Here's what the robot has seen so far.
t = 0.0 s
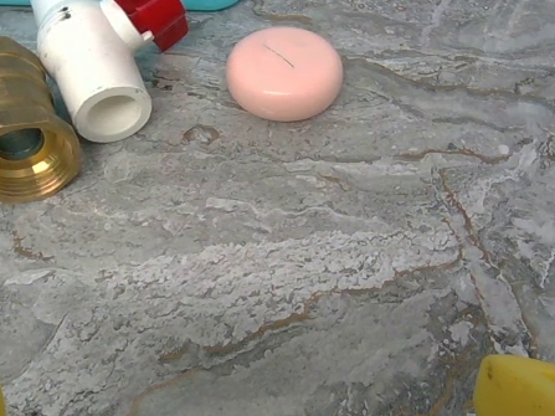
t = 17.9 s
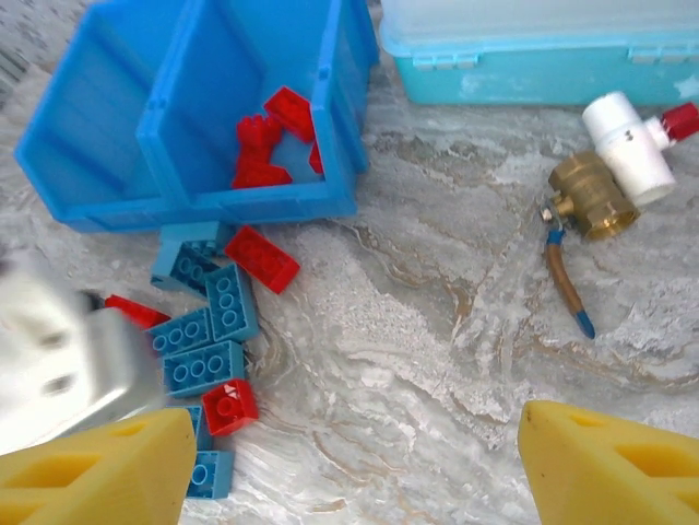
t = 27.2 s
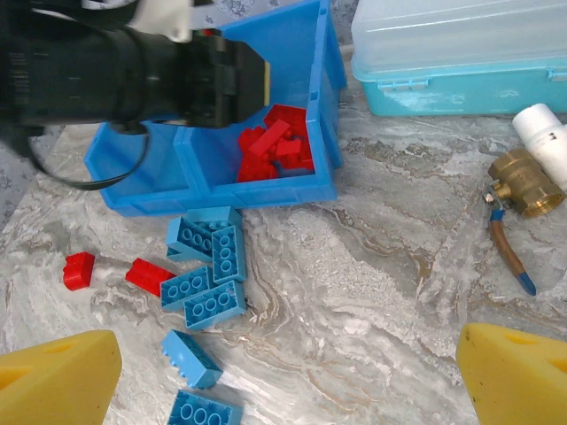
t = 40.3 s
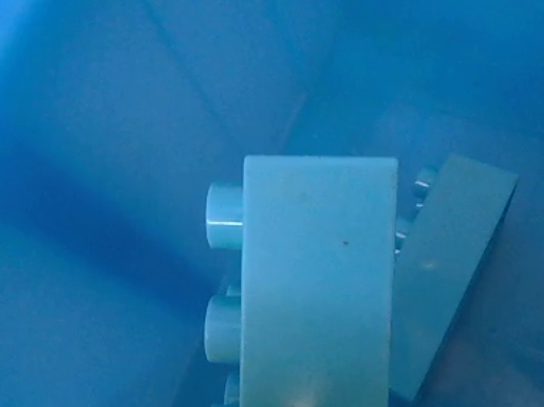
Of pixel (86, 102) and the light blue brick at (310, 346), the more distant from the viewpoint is pixel (86, 102).
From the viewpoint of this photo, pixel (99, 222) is 122 millimeters away.
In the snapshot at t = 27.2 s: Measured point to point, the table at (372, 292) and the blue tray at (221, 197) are 195 millimeters apart.
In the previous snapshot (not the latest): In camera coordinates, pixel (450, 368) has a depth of 282 millimeters.
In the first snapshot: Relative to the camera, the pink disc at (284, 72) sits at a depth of 197 millimeters.
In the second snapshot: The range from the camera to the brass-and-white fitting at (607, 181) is 291 millimeters.
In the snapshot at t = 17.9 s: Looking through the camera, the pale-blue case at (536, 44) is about 306 millimeters away.
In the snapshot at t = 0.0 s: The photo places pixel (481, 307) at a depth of 164 millimeters.
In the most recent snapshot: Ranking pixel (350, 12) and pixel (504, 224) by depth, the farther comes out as pixel (350, 12).
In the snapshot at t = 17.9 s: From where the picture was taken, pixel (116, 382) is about 144 millimeters away.
